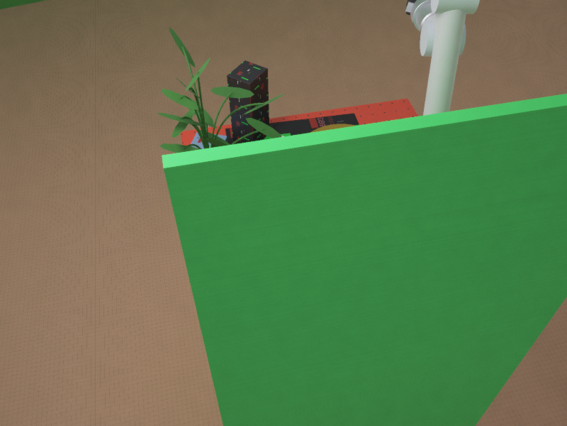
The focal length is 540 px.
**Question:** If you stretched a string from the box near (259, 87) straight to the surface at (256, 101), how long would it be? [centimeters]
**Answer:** 3 cm.

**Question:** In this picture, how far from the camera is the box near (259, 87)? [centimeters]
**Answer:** 131 cm.

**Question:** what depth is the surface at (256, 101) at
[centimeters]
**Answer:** 132 cm.

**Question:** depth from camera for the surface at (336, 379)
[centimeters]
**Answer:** 106 cm.

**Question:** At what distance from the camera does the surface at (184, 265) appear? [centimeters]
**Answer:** 224 cm.

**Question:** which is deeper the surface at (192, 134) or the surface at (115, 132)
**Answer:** The surface at (115, 132).

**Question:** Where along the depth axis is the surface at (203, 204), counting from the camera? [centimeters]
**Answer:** 61 cm.

